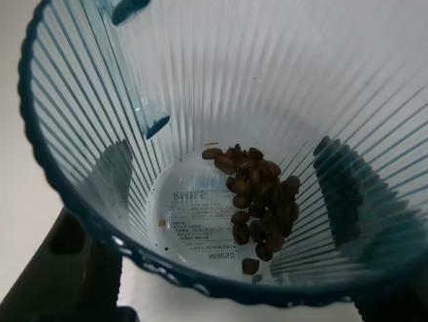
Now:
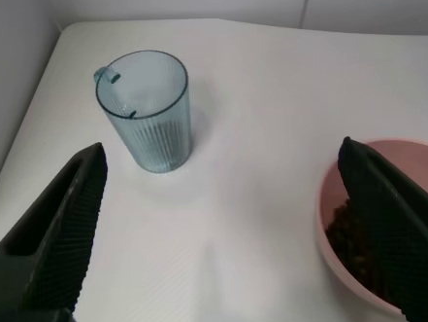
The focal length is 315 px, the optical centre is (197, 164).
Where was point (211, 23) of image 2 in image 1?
out of view
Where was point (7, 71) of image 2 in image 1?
out of view
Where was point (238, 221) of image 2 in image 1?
out of view
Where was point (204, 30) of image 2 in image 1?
out of view
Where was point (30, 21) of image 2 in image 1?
out of view
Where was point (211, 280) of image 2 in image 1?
out of view
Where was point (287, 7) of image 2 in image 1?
out of view
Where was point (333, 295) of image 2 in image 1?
out of view
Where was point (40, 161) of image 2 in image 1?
out of view
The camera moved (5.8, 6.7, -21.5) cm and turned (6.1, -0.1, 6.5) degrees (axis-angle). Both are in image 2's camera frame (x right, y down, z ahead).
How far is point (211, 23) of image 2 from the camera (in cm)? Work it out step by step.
Same point in image 1: out of view, so can't triangulate
Depth ≈ 48.3 cm
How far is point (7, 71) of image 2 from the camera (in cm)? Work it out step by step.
Same point in image 1: out of view, so can't triangulate
Depth ≈ 39.4 cm
